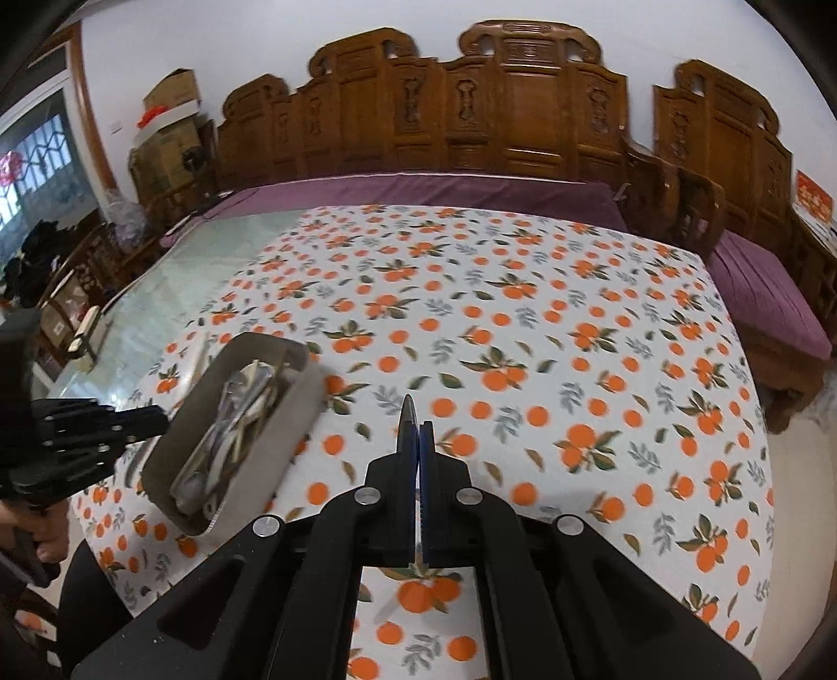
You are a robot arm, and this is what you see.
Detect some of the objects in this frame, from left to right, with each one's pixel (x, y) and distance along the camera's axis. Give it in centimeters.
- carved wooden sofa: [522, 98], 83.2 cm
- purple seat cushion: [593, 203], 79.8 cm

